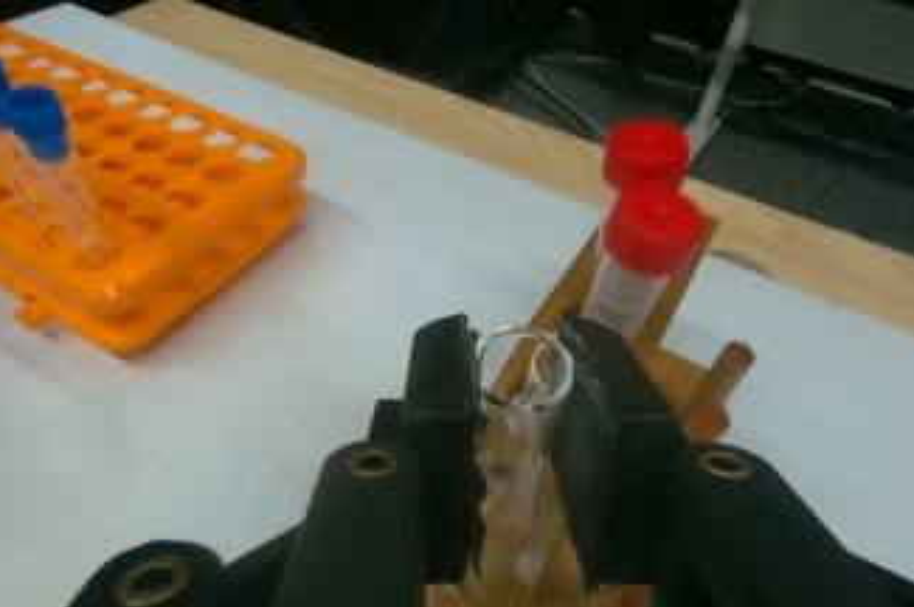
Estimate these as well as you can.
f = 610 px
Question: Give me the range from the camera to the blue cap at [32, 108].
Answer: 19 centimetres.

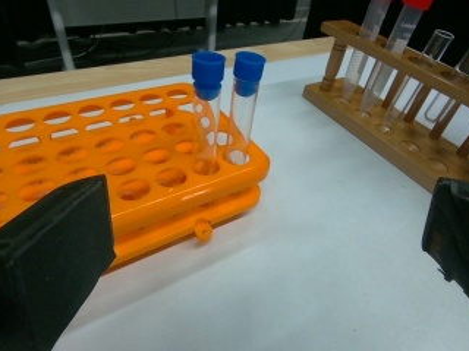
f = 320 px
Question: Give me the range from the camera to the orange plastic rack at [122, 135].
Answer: 21 centimetres.

